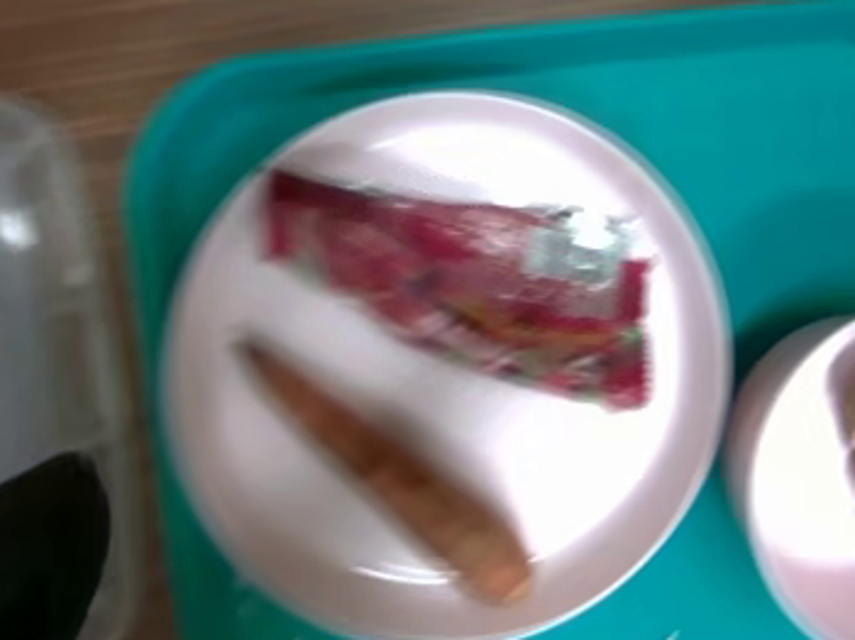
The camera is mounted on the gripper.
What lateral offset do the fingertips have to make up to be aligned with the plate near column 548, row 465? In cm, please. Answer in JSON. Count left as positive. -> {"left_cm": -2.1}
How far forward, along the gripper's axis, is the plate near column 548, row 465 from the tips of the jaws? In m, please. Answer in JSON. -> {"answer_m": 0.148}
